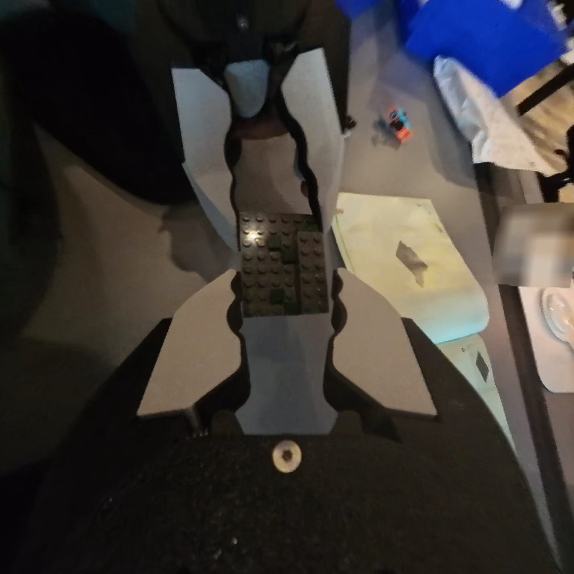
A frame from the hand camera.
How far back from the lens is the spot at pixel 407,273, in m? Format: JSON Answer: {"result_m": 0.266}
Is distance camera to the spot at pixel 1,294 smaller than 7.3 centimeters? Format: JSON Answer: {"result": false}
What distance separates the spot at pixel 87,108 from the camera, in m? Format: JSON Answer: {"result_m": 0.184}
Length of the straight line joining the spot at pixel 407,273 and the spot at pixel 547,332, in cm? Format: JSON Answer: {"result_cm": 28.1}
